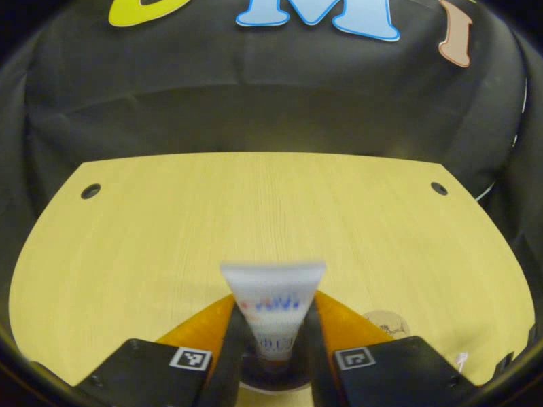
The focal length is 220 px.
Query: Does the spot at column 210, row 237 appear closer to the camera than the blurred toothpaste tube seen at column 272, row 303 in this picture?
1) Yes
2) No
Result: 2) No
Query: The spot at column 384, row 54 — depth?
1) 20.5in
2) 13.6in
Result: 2) 13.6in
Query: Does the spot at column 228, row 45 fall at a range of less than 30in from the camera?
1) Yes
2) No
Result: 1) Yes
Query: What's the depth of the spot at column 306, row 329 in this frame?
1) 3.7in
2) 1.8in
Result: 1) 3.7in
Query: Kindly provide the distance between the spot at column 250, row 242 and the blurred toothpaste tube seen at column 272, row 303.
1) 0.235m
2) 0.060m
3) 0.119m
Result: 1) 0.235m
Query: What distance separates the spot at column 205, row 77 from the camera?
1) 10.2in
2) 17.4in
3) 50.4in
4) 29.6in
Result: 2) 17.4in
